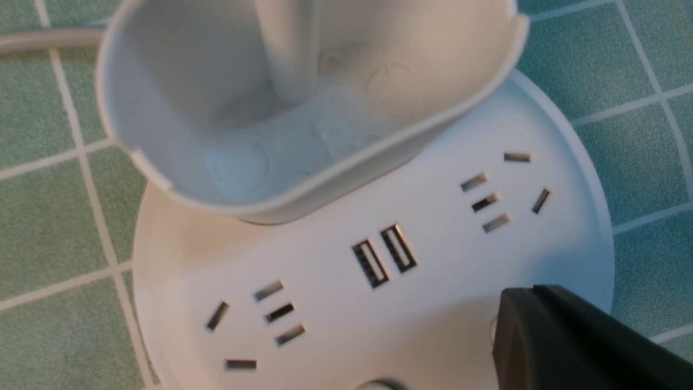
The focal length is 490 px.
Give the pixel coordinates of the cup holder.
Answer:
[162, 108]

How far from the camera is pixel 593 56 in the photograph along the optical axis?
0.195m

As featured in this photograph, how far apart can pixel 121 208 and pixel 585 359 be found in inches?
5.63

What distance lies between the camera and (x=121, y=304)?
165 mm

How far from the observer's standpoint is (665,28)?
0.653 ft

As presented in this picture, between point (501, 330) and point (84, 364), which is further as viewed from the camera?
point (84, 364)

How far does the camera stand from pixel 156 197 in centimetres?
15.2

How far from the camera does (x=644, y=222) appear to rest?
19.2 cm

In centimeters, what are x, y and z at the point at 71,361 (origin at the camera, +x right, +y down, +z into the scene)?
(-9.1, 5.3, 16.2)

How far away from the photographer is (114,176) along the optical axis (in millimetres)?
163

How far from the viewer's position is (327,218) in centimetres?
15.4

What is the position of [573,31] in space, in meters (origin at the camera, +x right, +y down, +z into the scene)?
(0.090, -0.068, 0.196)

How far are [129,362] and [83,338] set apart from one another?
17 millimetres

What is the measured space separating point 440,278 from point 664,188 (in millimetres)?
107

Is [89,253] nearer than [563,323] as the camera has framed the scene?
No

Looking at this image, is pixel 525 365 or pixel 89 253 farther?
pixel 89 253

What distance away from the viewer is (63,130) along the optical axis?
162mm

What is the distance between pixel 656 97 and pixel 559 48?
0.044 m
